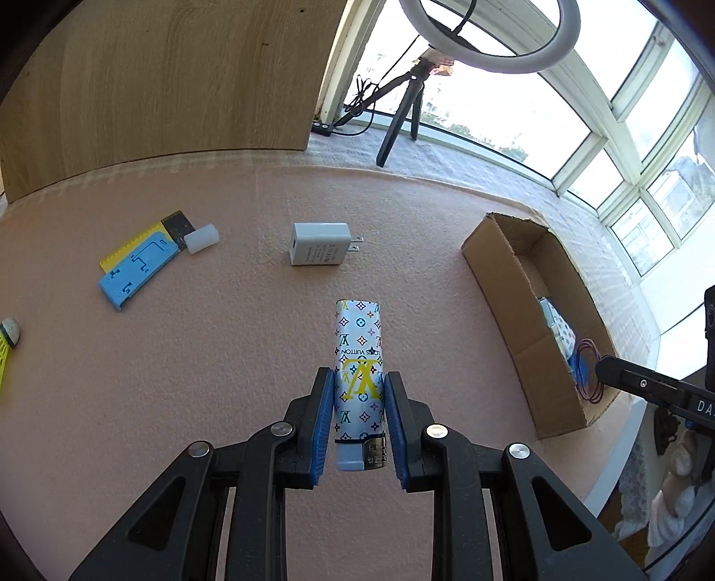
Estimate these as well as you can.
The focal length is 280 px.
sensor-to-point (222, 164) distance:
280 millimeters
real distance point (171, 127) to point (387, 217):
309 millimeters
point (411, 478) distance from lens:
63 millimeters
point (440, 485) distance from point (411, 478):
8 millimeters
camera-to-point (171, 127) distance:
235 millimeters
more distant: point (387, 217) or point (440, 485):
Point (387, 217)
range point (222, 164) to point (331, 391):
315 millimeters
